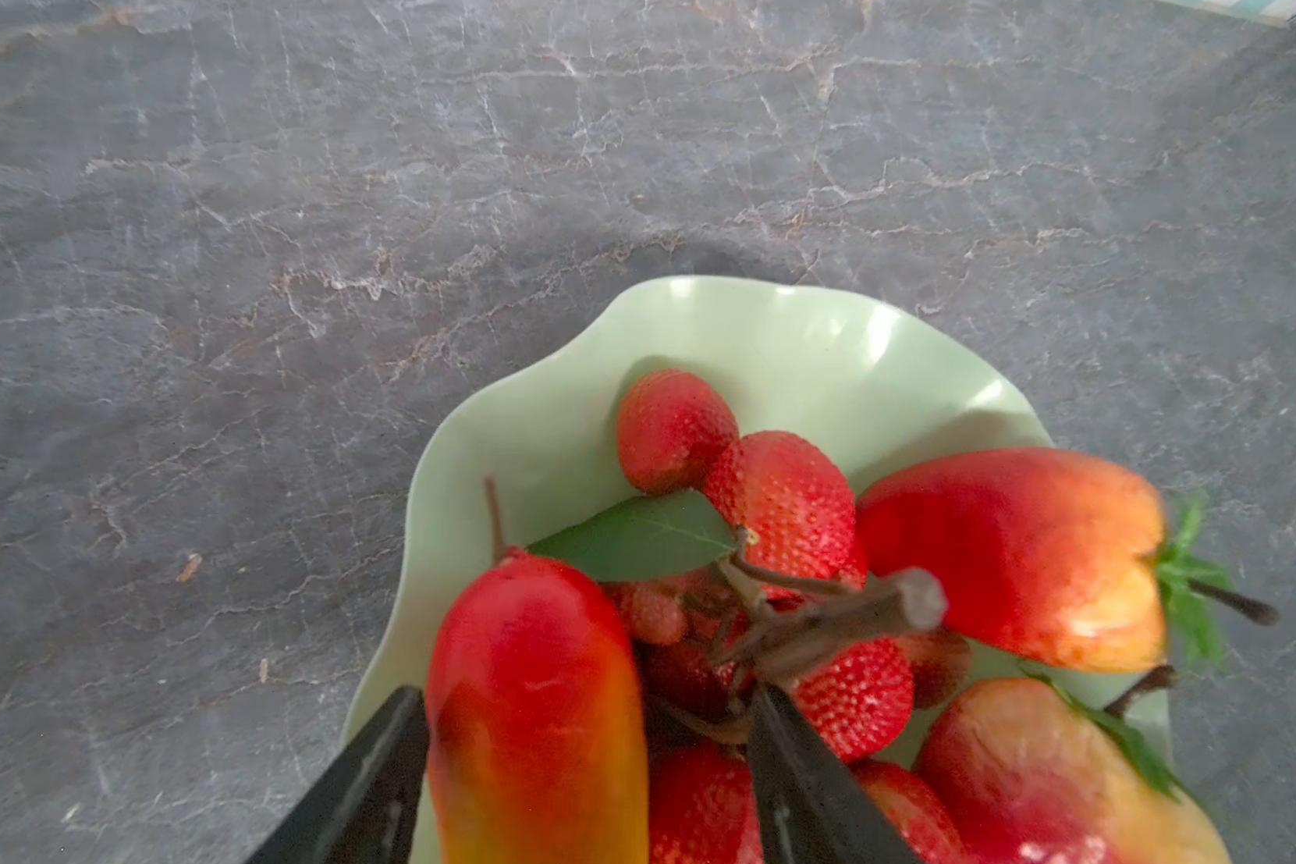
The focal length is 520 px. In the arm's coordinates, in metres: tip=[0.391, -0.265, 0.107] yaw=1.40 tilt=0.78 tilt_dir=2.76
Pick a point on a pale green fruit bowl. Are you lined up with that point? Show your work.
Pale green fruit bowl: at (821, 364)
Spot straight below the gripper: (577, 725)
Error right in the picture ~ 0.091 m
Error up in the picture ~ 0.089 m
Picture right, in the arm's axes = (cos(yaw), sin(yaw)) = (cos(1.40), sin(1.40)) = (0.170, 0.985)
Picture up, in the arm's axes = (-sin(yaw), cos(yaw)) = (-0.985, 0.170)
Move = error right * picture right + error up * picture up = 0.091 * (0.170, 0.985) + 0.089 * (-0.985, 0.170) = (-0.072, 0.105) m
New position = tip + move = (0.391, -0.265) + (-0.072, 0.105) = (0.319, -0.160) m
Distance to move = sqrt((-0.072)**2 + 0.105**2) = 0.127 m
Lined up (within 0.02 m)? 0.127 >= 0.02, so no
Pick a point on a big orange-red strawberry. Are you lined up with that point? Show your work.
Big orange-red strawberry: at (676, 422)
Spot straight below the gripper: (577, 725)
Error right in the picture ~ 0.034 m
Error up in the picture ~ 0.064 m
Picture right, in the arm's axes = (cos(yaw), sin(yaw)) = (cos(1.40), sin(1.40)) = (0.170, 0.985)
Picture up, in the arm's axes = (-sin(yaw), cos(yaw)) = (-0.985, 0.170)
Move = error right * picture right + error up * picture up = 0.034 * (0.170, 0.985) + 0.064 * (-0.985, 0.170) = (-0.057, 0.044) m
New position = tip + move = (0.391, -0.265) + (-0.057, 0.044) = (0.334, -0.221) m
Distance to move = sqrt((-0.057)**2 + 0.044**2) = 0.072 m
Lined up (within 0.02 m)? 0.072 >= 0.02, so no
